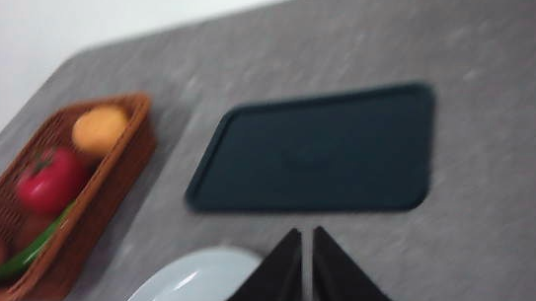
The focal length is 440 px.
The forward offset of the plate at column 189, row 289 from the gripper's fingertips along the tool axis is 224 mm.
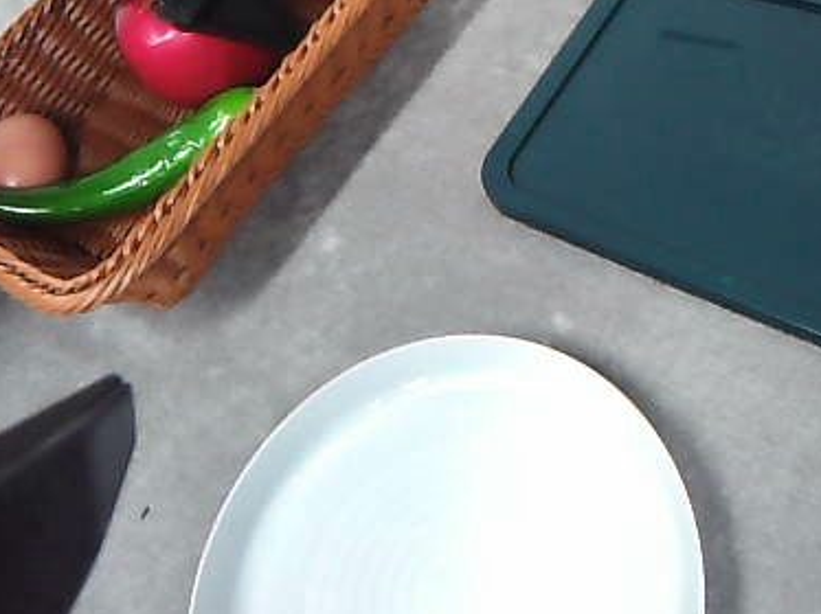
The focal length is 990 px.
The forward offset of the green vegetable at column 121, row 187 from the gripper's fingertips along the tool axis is 331 mm.
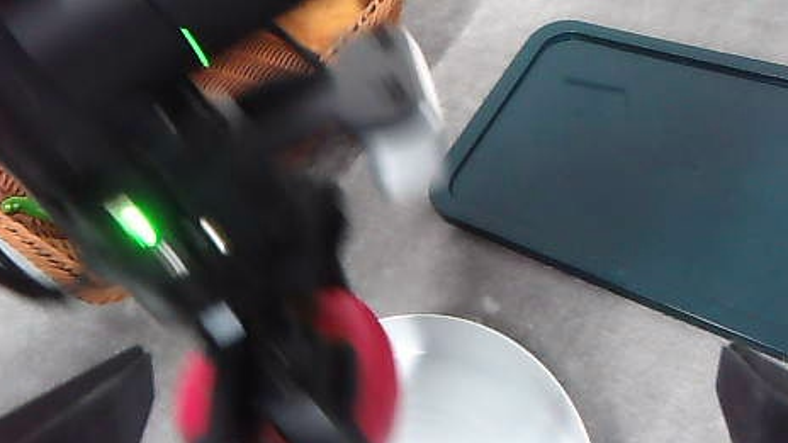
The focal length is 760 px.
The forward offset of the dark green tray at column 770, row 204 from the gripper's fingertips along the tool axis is 248 mm.
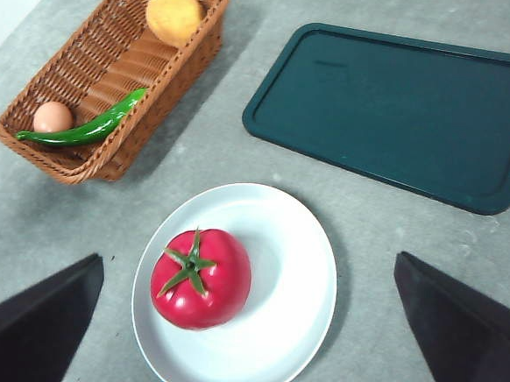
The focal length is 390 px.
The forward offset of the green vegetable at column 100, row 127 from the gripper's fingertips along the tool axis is 339 mm.
